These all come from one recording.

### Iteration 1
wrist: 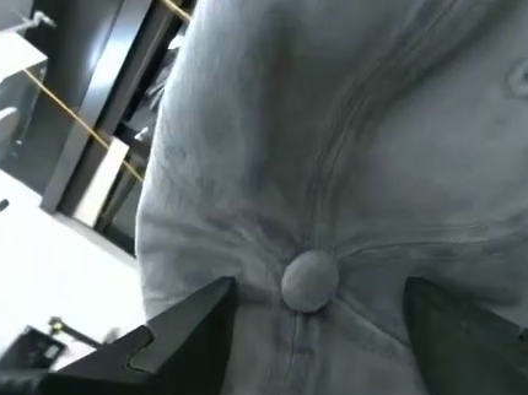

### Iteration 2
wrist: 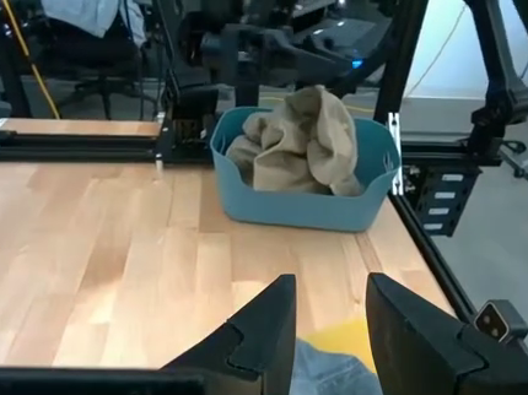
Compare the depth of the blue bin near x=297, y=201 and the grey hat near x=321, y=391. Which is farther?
blue bin

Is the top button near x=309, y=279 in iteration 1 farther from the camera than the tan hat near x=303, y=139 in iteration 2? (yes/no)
no

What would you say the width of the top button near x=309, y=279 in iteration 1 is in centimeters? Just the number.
1.5

